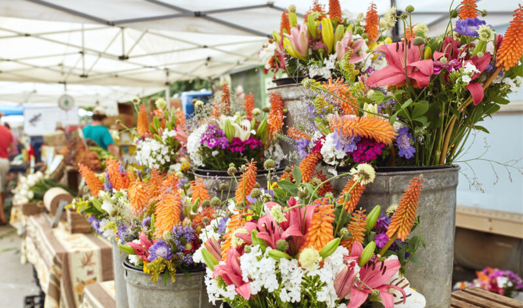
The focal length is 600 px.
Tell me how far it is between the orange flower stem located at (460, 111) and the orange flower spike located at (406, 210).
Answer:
It's about 14.1 inches.
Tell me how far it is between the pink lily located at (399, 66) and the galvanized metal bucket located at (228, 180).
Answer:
It's about 27.9 inches.
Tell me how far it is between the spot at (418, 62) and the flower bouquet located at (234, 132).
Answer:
It's about 28.2 inches.
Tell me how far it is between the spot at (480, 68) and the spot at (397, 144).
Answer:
It's about 10.8 inches.
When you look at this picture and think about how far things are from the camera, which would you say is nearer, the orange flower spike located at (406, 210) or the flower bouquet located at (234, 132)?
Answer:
The orange flower spike, by the look of it.
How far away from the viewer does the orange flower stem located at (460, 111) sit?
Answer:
61.2 inches or so.
